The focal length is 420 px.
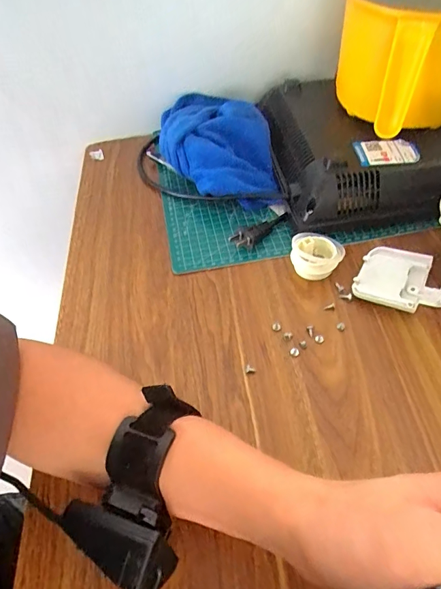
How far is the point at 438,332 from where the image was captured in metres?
0.38

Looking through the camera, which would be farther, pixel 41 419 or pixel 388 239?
pixel 388 239

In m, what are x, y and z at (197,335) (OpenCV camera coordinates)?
(-0.021, 0.037, 0.386)

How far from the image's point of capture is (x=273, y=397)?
0.34m

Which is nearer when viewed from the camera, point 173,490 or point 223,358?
point 173,490

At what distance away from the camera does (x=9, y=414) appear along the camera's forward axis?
253 mm

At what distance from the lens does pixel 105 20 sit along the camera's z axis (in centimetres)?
30.8

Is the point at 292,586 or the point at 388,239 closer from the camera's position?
the point at 292,586

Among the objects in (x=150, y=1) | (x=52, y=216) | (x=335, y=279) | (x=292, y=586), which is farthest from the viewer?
(x=52, y=216)

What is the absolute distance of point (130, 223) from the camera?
19.23 inches

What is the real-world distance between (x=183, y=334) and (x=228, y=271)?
3.52 inches

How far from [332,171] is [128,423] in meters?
0.33

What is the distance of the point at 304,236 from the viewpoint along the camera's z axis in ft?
1.42

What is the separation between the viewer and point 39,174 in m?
0.74

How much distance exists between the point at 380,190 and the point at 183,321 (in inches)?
9.98

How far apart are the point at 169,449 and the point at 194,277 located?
22.5cm

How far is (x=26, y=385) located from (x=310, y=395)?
0.21 m

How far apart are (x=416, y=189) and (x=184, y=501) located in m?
0.39

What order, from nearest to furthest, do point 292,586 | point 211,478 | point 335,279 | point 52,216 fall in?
point 211,478
point 292,586
point 335,279
point 52,216

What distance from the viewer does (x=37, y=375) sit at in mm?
283

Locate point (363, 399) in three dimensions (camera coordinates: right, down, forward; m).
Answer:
(0.116, 0.085, 0.339)

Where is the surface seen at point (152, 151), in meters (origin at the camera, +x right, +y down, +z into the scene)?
(-0.093, -0.193, 0.569)

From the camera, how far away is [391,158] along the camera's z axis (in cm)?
45.1
